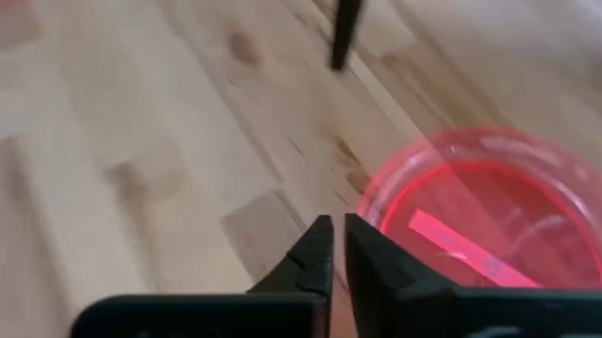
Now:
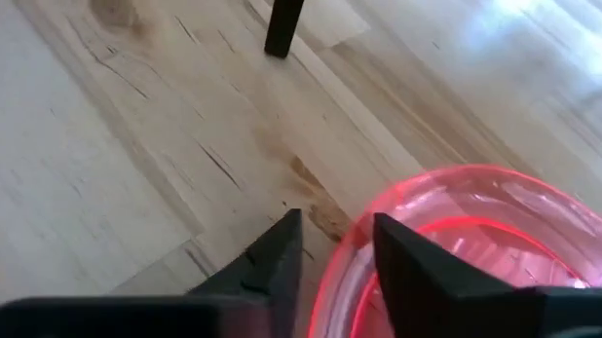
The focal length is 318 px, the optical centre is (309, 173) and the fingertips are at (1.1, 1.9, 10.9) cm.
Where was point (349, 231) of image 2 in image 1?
[369, 189]
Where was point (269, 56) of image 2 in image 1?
[332, 70]
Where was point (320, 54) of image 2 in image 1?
[372, 65]
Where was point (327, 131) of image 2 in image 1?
[365, 121]
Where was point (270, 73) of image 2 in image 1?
[332, 83]
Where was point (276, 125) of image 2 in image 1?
[332, 120]
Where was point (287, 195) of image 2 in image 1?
[335, 164]
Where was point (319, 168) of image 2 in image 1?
[356, 147]
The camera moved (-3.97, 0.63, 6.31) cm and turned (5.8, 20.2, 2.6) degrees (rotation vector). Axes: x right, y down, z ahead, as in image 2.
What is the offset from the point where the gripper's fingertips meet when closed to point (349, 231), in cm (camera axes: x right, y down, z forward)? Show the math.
In image 1: (369, 189)
Lens distortion: small
Without the rotation = (369, 189) rotated by (-5.8, -20.2, -2.6) degrees = (257, 222)
Parallax in x = 257 − 349 = -92 px
Pixels from centre = 257 − 309 = -52 px
Depth = (focal length × move right − pixels from centre × move ahead) ÷ parallax = (318 × (-3.97) − (-52) × 6.31) ÷ (-92) = (-1262.46 − (-328.12)) ÷ (-92) = -934.34 ÷ (-92) = 10.2 cm
Right of the camera = (x − centre x) × depth ÷ focal length = (349 − 309) × 10.2 ÷ 318 = 1.3 cm
Down from the camera = (y − centre y) × depth ÷ focal length = (231 − 173) × 10.2 ÷ 318 = 1.9 cm
Offset = (right, down, depth) − fingertips = (1.3, 1.9, 10.2) − (1.1, 1.9, 10.9) = (0.2, 0.0, -0.7) cm
Is that point where the fingertips would close? yes
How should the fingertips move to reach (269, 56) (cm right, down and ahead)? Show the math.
In image 1: (332, 70)
Lens distortion: small
Without the rotation = (332, 70) rotated by (-5.8, -20.2, -2.6) degrees = (214, 103)
Parallax in x = 214 − 269 = -55 px
Pixels from centre = 214 − 309 = -95 px
Depth = (focal length × move right − pixels from centre × move ahead) ÷ parallax = (318 × (-3.97) − (-95) × 6.31) ÷ (-55) = (-1262.46 − (-599.45)) ÷ (-55) = -663.01 ÷ (-55) = 12.1 cm
Right of the camera = (x − centre x) × depth ÷ focal length = (269 − 309) × 12.1 ÷ 318 = -1.5 cm
Down from the camera = (y − centre y) × depth ÷ focal length = (56 − 173) × 12.1 ÷ 318 = -4.5 cm
Offset = (right, down, depth) − fingertips = (-1.5, -4.5, 12.1) − (1.1, 1.9, 10.9) = (-2.6, -6.4, 1.2) cm
Is that point where the fingertips would close? no
